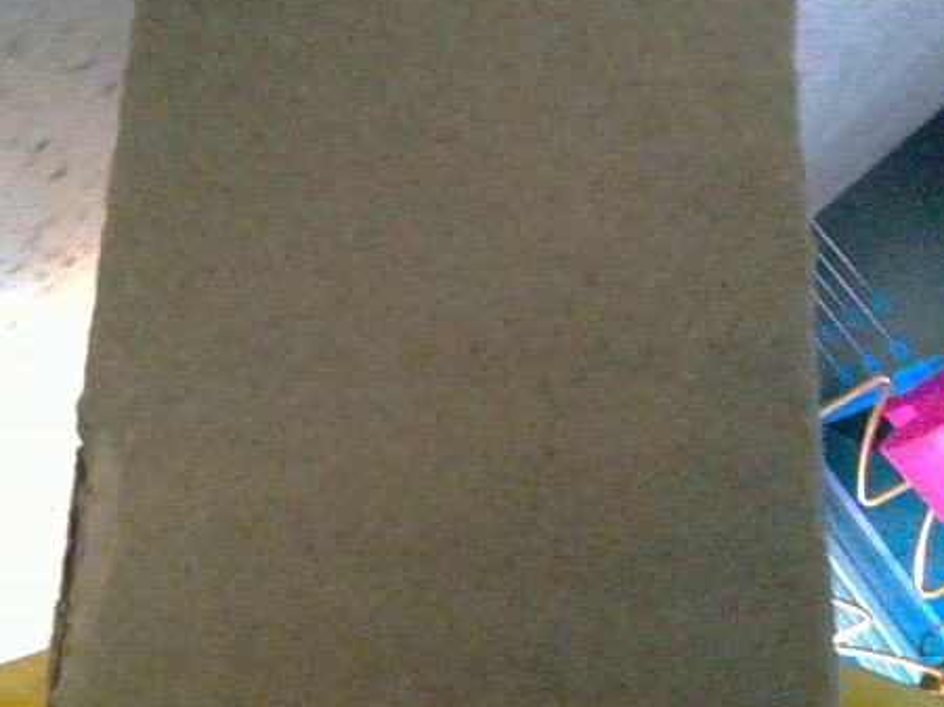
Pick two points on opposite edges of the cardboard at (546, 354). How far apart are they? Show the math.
Real size ≈ 5.1 cm
Endpoints: (89, 354), (812, 354)
Size in the image = 812 − 89 = 723 px
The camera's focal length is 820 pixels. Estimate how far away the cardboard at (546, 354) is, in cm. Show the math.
Depth = focal length × real size / size in the image = 820 × 5.1 / 723 = 5.8 cm
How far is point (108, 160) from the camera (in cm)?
10.8
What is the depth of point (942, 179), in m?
0.535
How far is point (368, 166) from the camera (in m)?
0.060
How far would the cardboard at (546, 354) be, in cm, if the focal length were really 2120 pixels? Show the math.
Depth = focal length × real size / size in the image = 2120 × 5.1 / 723 = 15.0 cm
